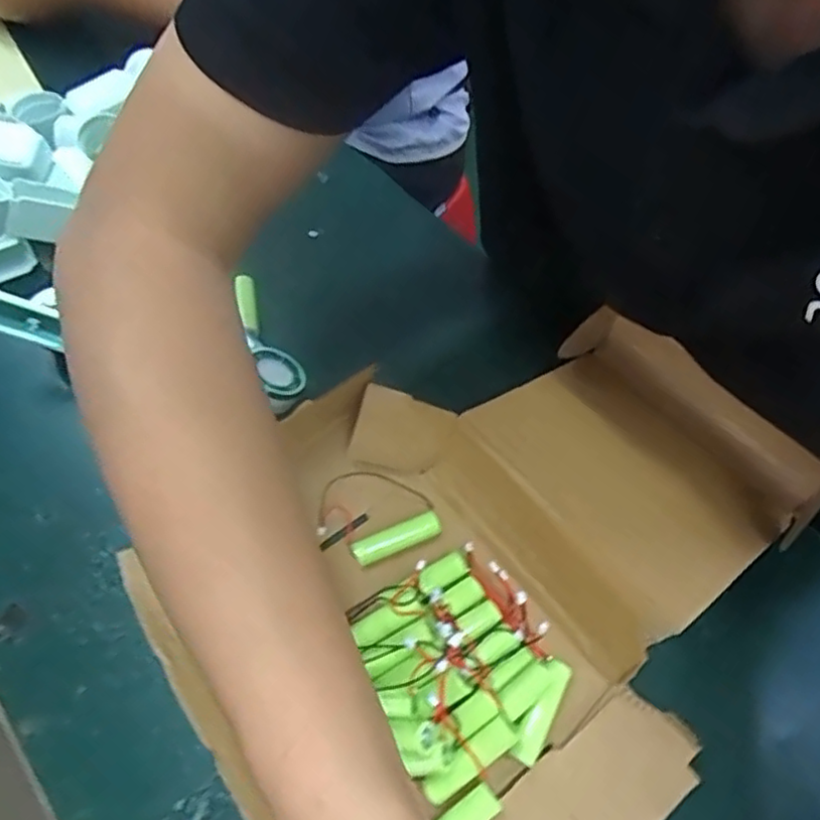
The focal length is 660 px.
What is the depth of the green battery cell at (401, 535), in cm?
36.7
